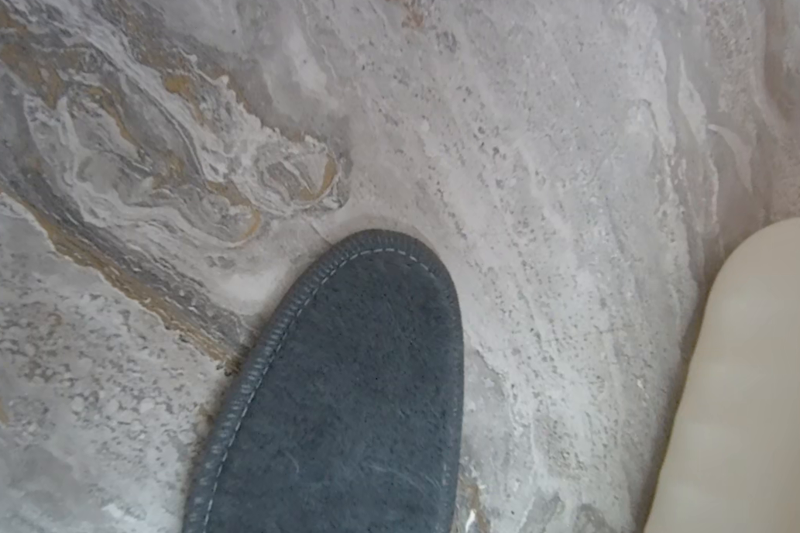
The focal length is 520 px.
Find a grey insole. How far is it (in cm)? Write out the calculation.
Position in the image: (323, 472)
Edge pixels: (190, 482), (454, 517)
Size in pixels = sqrt((454 - 190)^2 + (517 - 482)^2) = 266 px
Real size ≈ 8.4 cm
Distance = focal length * real size / size in pixels = 520 * 8.4 / 266 = 16.4 cm
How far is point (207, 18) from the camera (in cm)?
13.7
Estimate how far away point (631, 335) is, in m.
0.20
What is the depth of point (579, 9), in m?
0.18
